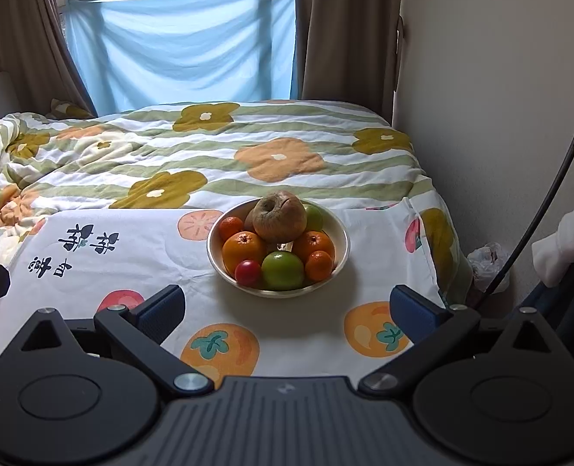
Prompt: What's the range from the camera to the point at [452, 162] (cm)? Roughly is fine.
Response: about 107 centimeters

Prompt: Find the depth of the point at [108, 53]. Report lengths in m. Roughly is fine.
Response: about 1.40 meters

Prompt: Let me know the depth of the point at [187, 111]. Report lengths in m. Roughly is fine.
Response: about 1.34 meters

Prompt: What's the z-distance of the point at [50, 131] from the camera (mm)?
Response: about 1178 millimeters

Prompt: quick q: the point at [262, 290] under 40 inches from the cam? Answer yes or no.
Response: yes

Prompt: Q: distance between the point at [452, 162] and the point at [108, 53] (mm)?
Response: about 1810 millimeters

